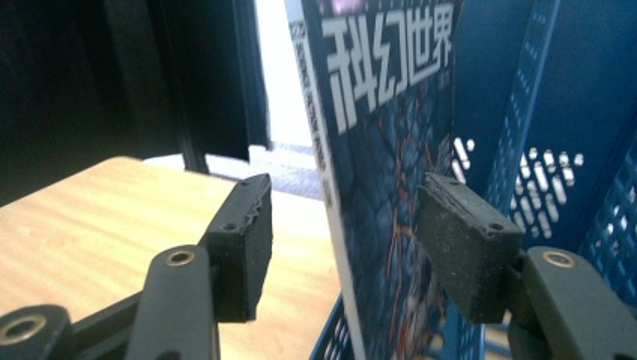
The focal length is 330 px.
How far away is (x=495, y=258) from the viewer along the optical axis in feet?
0.23

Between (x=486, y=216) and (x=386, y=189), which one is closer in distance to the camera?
(x=486, y=216)

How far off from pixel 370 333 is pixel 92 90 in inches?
57.09

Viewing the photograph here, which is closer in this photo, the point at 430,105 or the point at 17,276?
the point at 430,105

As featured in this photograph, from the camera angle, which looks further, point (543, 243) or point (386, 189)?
point (543, 243)

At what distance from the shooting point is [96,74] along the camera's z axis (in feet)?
4.06

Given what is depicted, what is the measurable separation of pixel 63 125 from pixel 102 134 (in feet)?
0.49

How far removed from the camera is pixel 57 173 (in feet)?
3.86

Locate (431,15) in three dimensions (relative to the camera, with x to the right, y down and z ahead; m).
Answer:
(0.073, -0.105, 0.207)

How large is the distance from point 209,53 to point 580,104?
1.42 m

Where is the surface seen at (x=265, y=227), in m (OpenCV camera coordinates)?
(-0.014, 0.012, 0.085)

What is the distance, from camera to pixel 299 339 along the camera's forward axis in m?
0.28

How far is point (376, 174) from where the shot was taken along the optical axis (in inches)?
6.18

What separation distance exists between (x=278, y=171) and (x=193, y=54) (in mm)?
722

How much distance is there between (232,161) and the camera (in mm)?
1672

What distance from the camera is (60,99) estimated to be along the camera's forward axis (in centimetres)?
114.0

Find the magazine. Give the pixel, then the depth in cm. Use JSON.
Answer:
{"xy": [383, 135], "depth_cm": 16.1}

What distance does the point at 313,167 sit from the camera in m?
1.86
